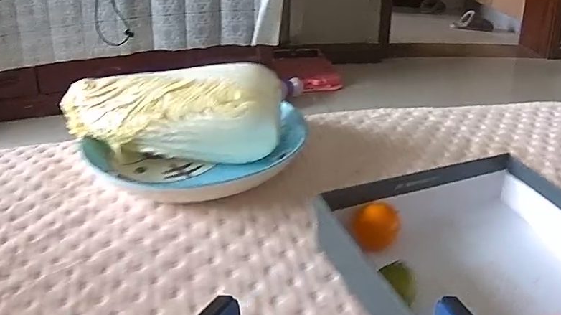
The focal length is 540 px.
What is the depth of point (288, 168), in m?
0.471
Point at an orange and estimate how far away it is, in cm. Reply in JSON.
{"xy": [376, 223], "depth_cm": 35.9}
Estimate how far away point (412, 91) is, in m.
2.053
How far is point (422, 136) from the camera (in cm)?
54.2
